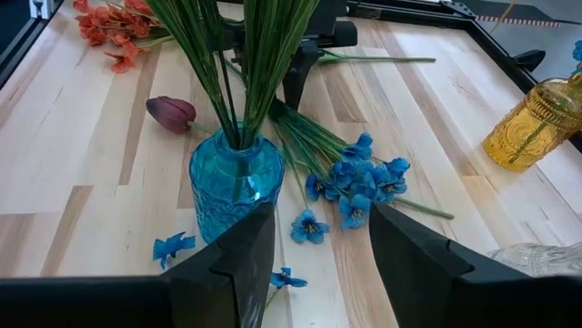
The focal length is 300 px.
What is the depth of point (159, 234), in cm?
24.7
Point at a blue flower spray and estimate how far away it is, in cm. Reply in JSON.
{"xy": [360, 182], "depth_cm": 28.6}
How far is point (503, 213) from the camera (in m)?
0.328
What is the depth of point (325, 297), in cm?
24.0
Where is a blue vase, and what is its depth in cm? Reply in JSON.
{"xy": [233, 182], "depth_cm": 18.9}
